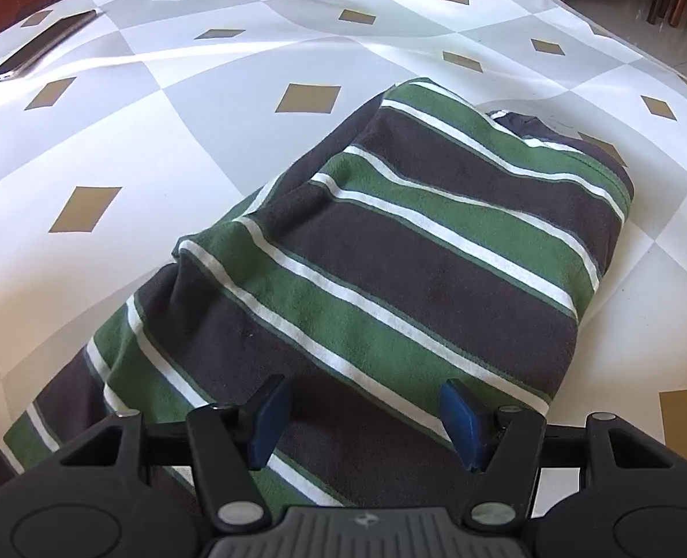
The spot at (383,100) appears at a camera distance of 254 mm.
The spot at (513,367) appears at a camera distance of 165 mm.
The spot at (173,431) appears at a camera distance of 92 mm.
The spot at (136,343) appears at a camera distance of 168 mm.
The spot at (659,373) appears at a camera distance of 181 mm.
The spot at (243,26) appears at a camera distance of 423 mm.
